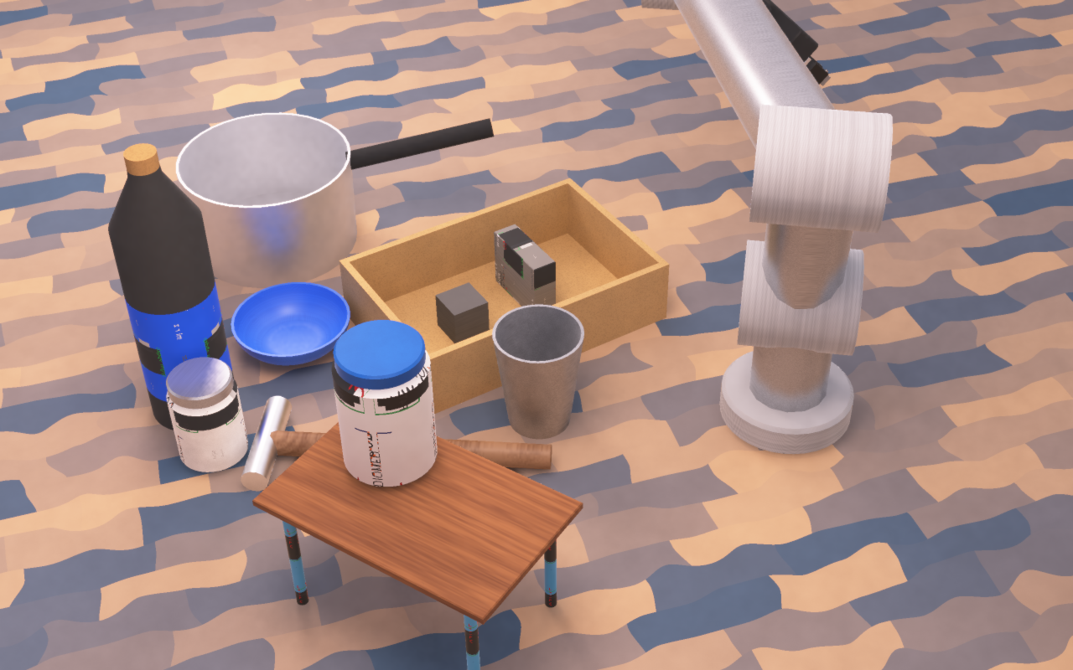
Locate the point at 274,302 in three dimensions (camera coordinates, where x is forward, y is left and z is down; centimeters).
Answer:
(162.9, 29.3, -3.6)

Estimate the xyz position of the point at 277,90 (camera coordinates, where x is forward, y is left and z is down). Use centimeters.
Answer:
(202.6, 36.1, -34.0)

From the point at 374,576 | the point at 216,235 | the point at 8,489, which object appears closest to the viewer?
the point at 374,576

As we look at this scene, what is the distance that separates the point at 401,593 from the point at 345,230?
52.8 centimetres

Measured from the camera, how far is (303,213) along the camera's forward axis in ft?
5.352

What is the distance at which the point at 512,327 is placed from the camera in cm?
146.9

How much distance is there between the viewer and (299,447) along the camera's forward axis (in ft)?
4.759

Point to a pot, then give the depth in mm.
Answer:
(281, 174), 1810 mm

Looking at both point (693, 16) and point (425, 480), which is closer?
point (425, 480)

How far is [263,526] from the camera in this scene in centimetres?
139.6

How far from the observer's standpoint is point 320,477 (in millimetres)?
1260

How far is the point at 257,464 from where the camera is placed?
56.02 inches

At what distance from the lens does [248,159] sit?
70.35 inches

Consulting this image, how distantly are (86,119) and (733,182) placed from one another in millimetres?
873

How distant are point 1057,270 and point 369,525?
911 mm

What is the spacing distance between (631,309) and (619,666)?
1.494 feet

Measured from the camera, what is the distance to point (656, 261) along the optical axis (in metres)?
1.588

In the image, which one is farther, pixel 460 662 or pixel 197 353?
pixel 197 353
